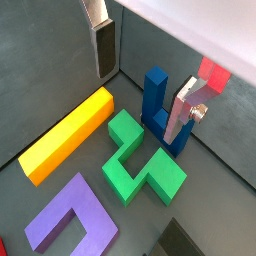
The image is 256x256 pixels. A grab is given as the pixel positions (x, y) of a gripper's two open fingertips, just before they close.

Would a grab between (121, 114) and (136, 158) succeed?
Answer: Yes

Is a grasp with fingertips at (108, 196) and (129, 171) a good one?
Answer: Yes

